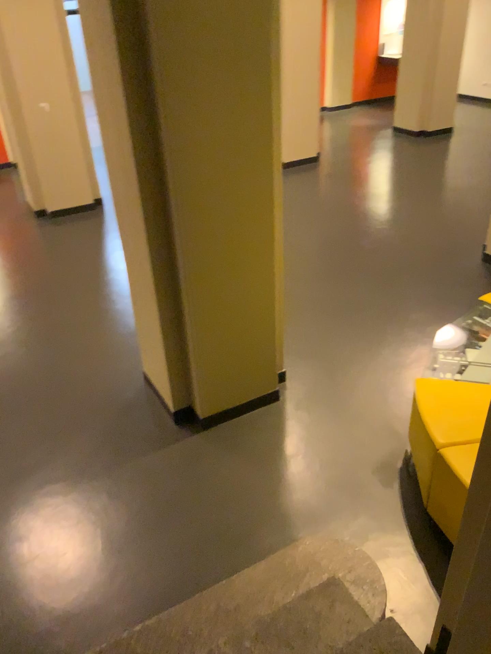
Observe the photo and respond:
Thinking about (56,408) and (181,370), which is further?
(56,408)

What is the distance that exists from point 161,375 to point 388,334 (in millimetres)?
1793

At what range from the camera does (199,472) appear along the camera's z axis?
9.96 feet

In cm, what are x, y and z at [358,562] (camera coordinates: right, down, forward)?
(49, 105, 237)

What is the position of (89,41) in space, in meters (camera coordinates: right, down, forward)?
(-0.71, -1.29, 2.52)

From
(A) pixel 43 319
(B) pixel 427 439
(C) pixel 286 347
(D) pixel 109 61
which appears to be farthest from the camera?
(A) pixel 43 319

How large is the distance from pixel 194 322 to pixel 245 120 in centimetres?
107

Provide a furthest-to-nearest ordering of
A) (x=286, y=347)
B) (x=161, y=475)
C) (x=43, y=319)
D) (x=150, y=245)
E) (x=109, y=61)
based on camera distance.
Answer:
(x=43, y=319) → (x=286, y=347) → (x=161, y=475) → (x=150, y=245) → (x=109, y=61)

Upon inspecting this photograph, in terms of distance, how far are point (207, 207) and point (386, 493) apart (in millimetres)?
1736

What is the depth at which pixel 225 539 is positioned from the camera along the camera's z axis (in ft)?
8.69

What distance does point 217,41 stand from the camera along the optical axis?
2.32 m

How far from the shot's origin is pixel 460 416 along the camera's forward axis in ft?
8.33

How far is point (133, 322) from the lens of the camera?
3662 mm

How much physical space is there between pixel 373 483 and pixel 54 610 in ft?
5.44

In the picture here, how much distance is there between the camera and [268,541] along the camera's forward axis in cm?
262

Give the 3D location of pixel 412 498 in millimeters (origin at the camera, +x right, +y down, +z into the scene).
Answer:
(864, 921, 2818)

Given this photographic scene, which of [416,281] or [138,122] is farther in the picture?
[416,281]

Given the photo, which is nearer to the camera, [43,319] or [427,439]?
[427,439]

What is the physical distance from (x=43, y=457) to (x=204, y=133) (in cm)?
205

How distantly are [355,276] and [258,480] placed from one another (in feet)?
8.21

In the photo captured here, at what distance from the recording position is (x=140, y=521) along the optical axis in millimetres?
2777

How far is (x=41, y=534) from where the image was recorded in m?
2.74

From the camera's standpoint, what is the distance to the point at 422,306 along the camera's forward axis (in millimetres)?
4406
